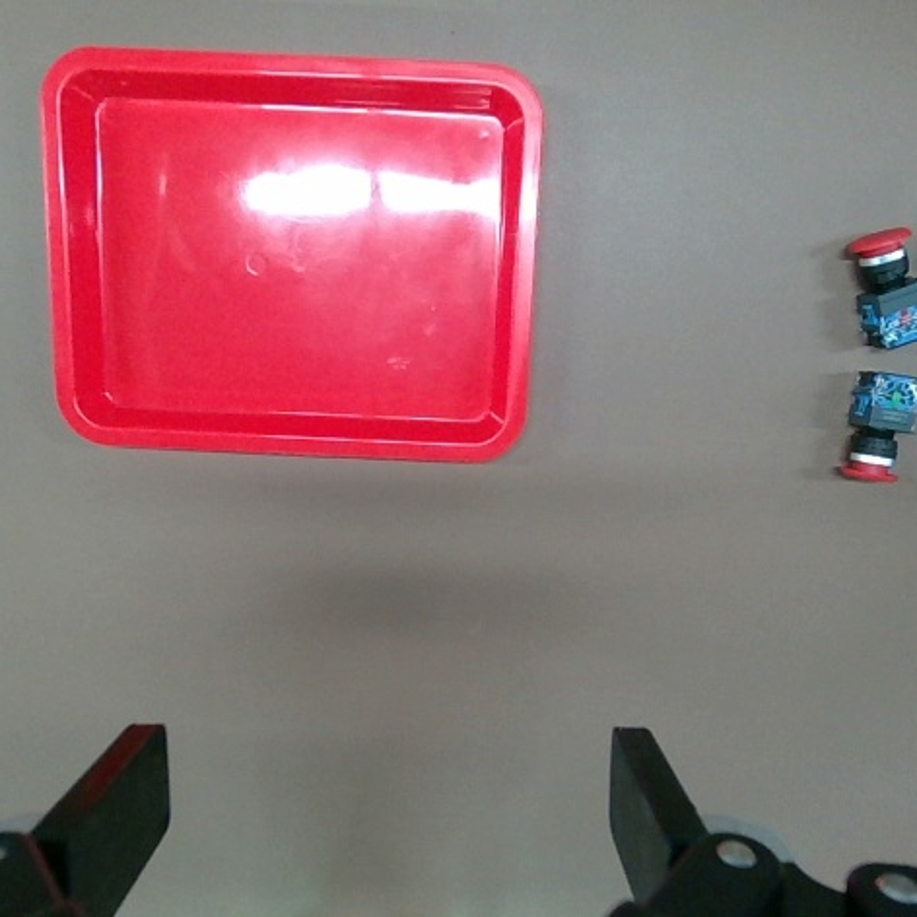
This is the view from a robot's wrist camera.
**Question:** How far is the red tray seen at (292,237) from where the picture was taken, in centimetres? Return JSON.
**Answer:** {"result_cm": 53.4}

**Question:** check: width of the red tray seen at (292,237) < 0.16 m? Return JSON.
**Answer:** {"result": false}

